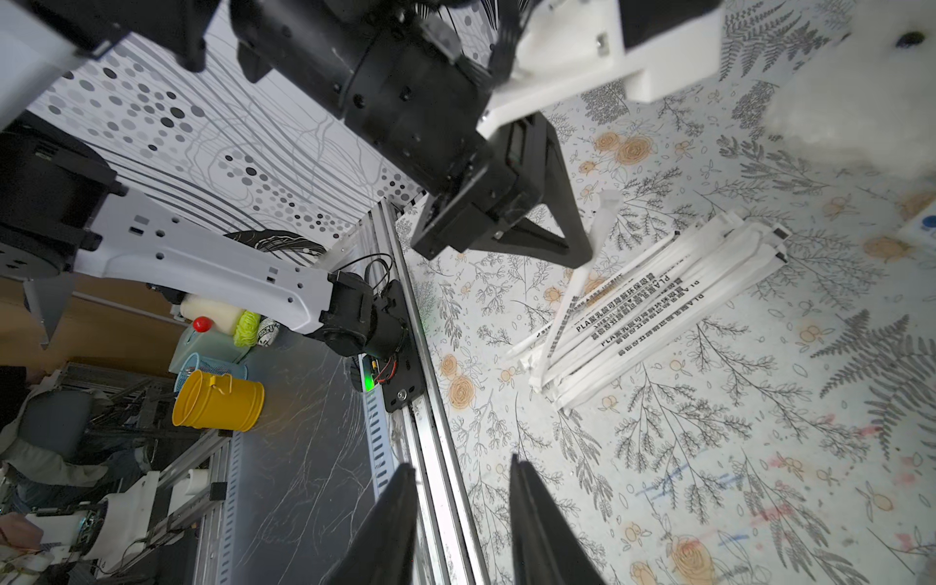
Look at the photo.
Query: If I want the jaws centered on the soft toy at <853, 112> vertically in the wrist view, how far up or down do I go?
Result: up: 9.1 cm
Query: Do we move right or left to line up with the soft toy at <853, 112>?
Result: right
Query: Going 12 cm along the direction the fingers point: short of the soft toy at <853, 112> still? Reply YES or NO.
Result: YES
